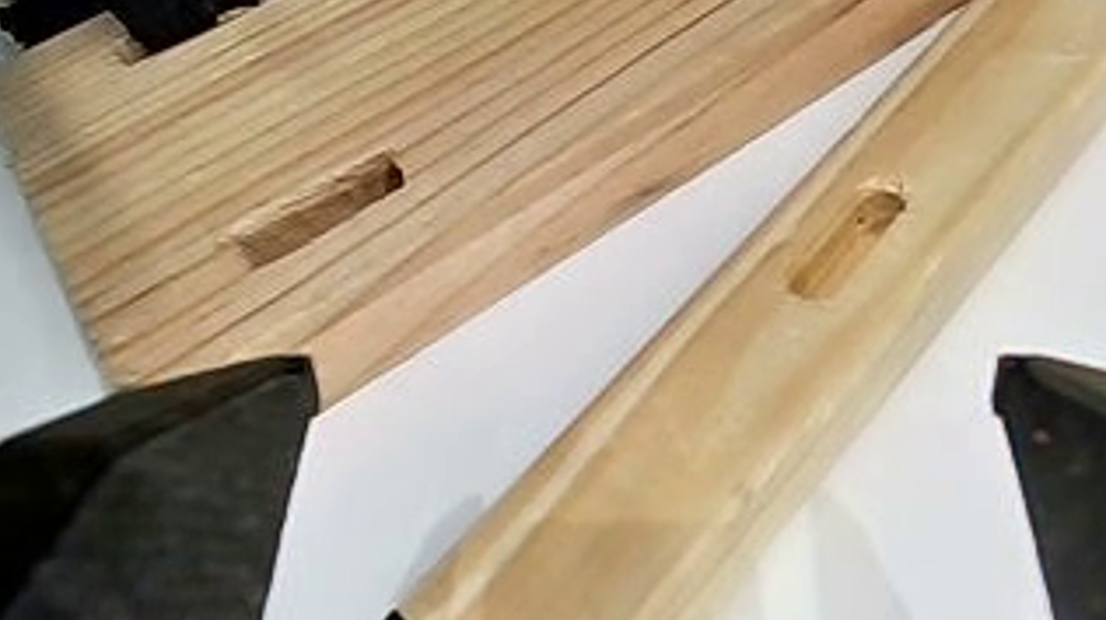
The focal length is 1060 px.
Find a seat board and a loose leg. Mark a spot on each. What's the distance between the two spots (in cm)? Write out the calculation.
Seat board: pixel (540, 12), depth ~ 23.5 cm
Loose leg: pixel (789, 362), depth ~ 17.6 cm
Offset in the image plane ~ 9.0 cm
Depth offset = 23.5 - 17.6 = 5.9 cm
Distance = sqrt(offset in the image plane**2 + depth offset**2) = sqrt(9.0**2 + 5.9**2) = 10.8 cm
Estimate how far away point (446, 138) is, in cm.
21.5
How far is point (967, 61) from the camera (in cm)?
20.9
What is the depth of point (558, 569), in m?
0.16
